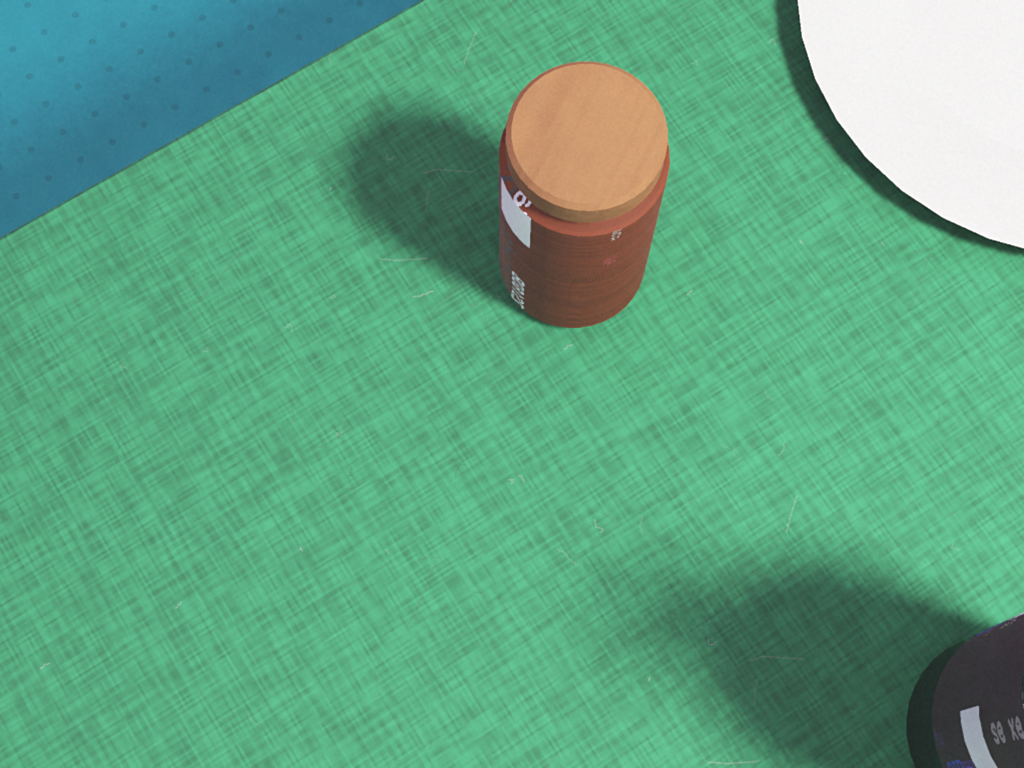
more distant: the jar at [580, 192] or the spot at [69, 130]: the spot at [69, 130]
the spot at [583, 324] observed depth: 68 centimetres
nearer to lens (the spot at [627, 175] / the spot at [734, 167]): the spot at [627, 175]
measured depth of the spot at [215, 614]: 65 centimetres
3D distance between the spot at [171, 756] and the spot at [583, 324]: 24 centimetres
